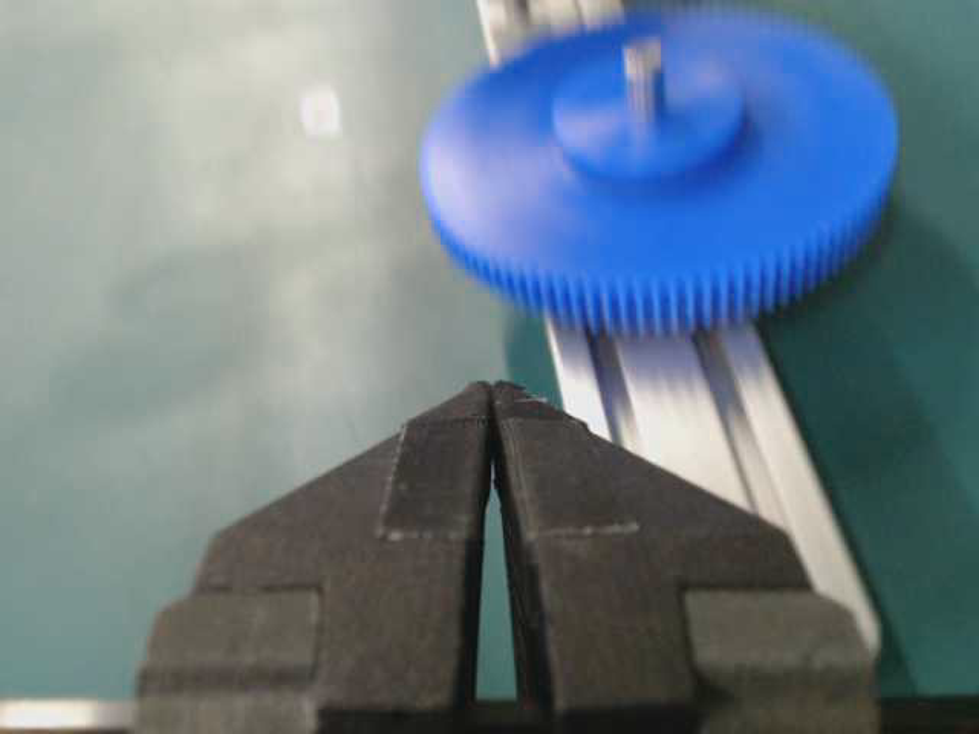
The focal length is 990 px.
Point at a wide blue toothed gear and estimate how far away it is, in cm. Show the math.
Position in the image: (692, 214)
Edges: (431, 216), (897, 129)
Size in pixels = √((897 − 431)² + (216 − 129)²) = 474 px
Real size ≈ 14.8 cm
Distance from the camera = focal length × real size / size in pixels = 990 × 14.8 / 474 = 30.9 cm
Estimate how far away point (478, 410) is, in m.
0.139
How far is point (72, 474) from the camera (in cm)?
34.6
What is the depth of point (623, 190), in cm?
31.1
